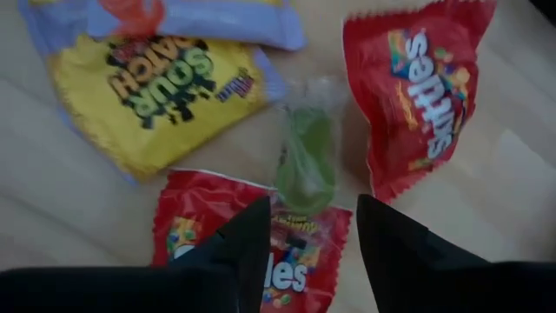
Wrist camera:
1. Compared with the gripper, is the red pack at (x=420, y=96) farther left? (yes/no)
no
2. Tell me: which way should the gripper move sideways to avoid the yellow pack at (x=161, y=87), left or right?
right
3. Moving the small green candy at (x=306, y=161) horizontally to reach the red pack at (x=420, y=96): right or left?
right
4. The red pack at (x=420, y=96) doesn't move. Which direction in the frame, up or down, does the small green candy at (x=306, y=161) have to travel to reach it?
up
